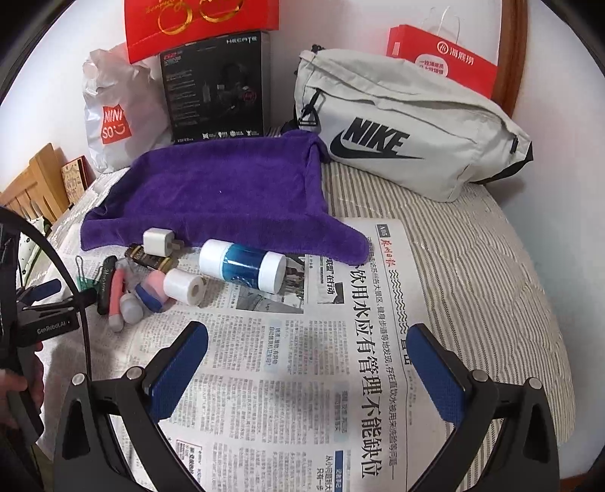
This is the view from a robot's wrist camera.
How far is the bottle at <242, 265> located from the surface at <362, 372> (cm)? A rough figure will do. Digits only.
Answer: 13
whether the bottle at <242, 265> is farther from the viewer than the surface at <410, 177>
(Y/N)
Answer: N
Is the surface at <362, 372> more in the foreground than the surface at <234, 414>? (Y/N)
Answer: N
